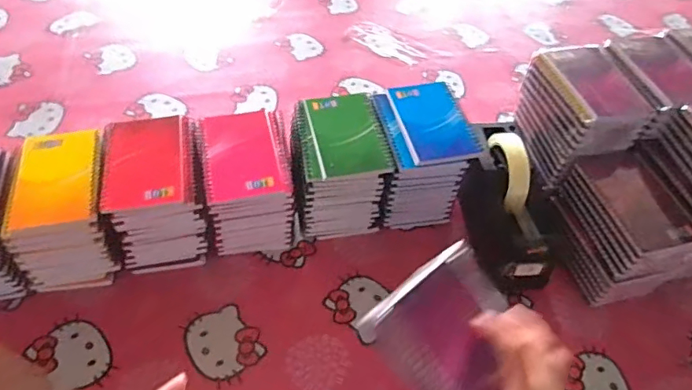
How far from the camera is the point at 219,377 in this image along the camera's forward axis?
517 millimetres

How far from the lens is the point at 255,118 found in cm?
59.5

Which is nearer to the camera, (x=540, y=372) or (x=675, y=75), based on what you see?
(x=540, y=372)

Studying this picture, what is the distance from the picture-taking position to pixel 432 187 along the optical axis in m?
0.61

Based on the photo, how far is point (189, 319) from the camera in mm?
556

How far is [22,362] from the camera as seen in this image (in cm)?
51.5

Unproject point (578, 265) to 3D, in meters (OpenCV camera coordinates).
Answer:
(0.281, 0.085, 0.599)

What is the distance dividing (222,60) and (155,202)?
0.40m

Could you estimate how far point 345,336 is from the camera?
556 millimetres

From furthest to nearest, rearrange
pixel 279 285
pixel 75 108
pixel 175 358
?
pixel 75 108
pixel 279 285
pixel 175 358

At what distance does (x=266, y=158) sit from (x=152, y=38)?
47.1cm

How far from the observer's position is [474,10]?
101.3 centimetres

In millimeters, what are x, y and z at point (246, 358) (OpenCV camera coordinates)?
(-107, 176, 533)

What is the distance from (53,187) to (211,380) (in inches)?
10.23

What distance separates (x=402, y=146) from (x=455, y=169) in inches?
2.70

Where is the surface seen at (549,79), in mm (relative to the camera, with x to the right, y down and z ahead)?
(248, -141, 604)

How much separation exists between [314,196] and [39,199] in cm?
28.3

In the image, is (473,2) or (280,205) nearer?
(280,205)

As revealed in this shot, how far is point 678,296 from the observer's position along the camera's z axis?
0.61 meters

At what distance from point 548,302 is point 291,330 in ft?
1.01

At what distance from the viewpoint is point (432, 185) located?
602 mm

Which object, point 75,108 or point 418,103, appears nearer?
point 418,103

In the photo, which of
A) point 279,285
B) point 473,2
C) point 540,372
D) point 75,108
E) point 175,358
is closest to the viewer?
point 540,372
